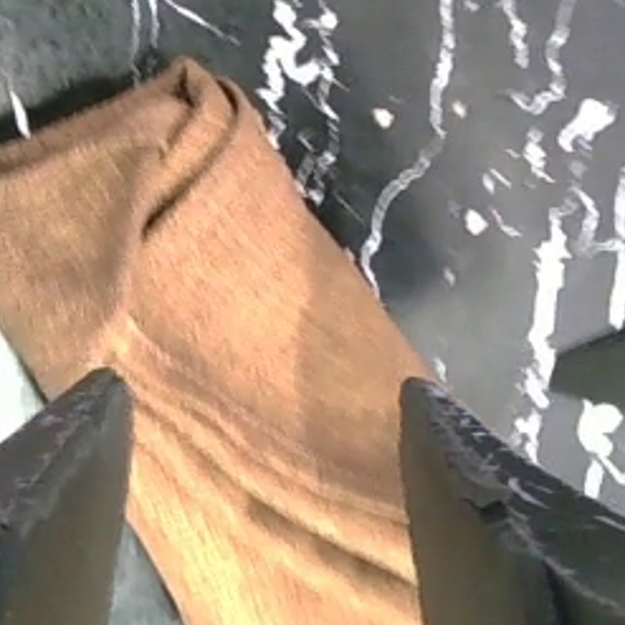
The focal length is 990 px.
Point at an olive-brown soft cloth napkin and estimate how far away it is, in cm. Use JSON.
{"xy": [140, 236], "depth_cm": 21.9}
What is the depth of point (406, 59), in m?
0.278
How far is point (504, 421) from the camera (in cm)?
32.8
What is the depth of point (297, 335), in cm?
25.3
